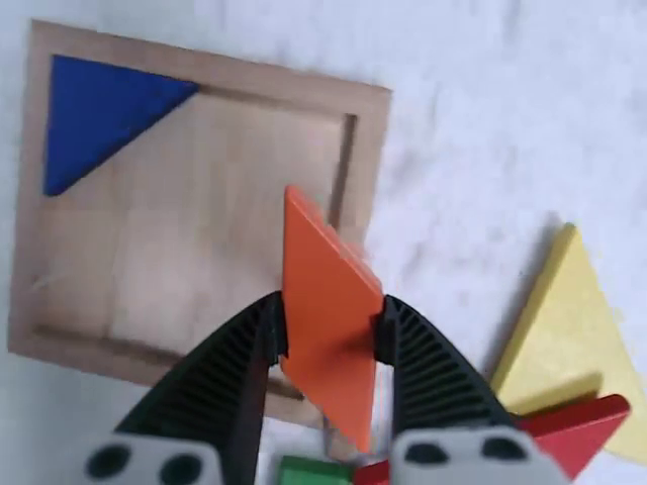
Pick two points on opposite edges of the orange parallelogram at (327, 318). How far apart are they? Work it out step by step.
Actual size ≈ 2.5 cm
Opposite edges: (285, 317), (374, 320)
Size in the image = √((374 − 285)² + (320 − 317)²) = 89 px
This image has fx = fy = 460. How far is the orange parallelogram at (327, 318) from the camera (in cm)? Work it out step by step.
Distance from the camera = focal length × actual size ÷ size in the image = 460 × 2.5 ÷ 89 = 12.9 cm
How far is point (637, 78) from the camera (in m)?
0.155
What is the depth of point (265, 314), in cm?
11.9
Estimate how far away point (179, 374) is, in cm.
9.6
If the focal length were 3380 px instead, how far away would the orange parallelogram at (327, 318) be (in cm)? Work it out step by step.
Distance from the camera = focal length × actual size ÷ size in the image = 3380 × 2.5 ÷ 89 = 94.9 cm
